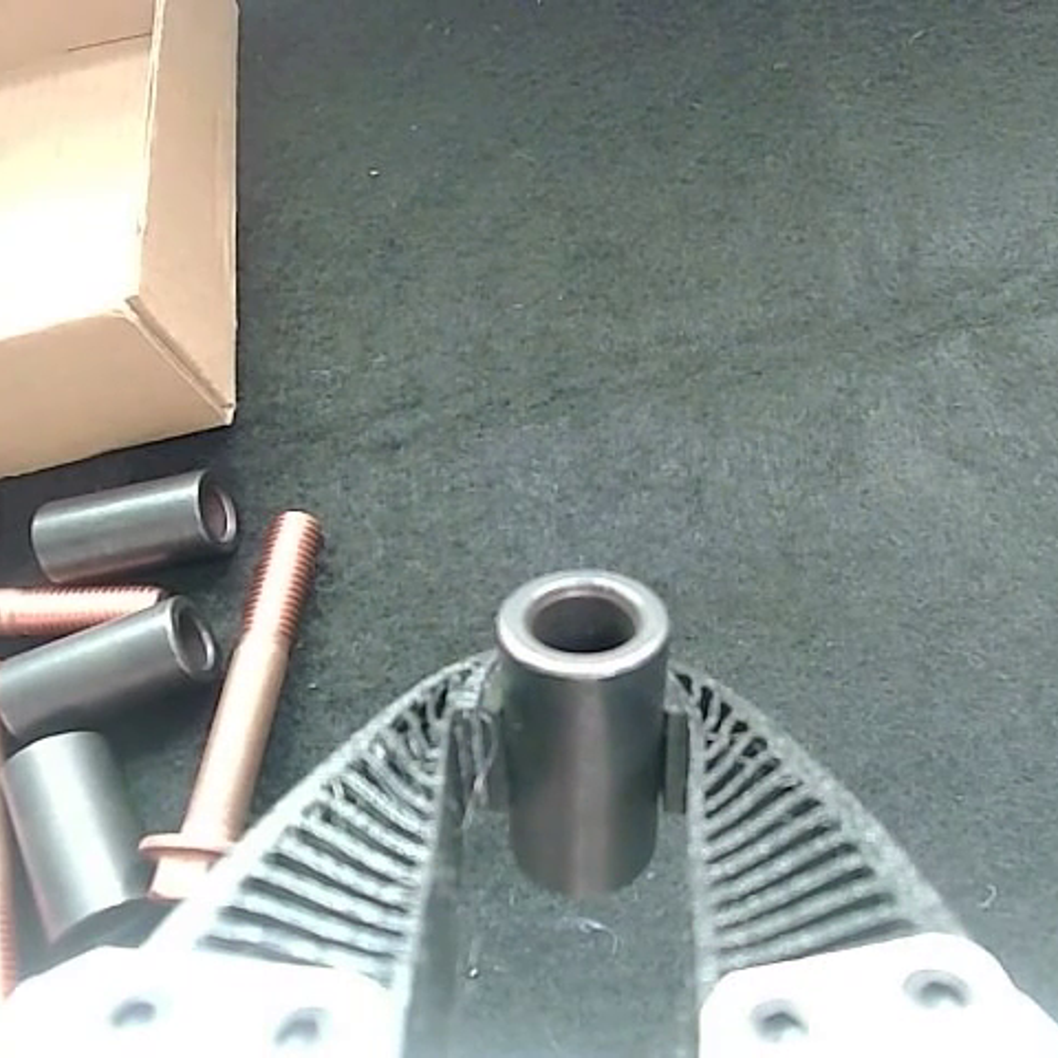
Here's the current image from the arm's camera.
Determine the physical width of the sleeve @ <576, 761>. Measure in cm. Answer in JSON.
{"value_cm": 2.0}
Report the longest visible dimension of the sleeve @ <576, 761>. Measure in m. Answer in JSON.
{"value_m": 0.041}
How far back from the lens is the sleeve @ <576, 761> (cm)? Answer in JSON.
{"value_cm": 11.3}
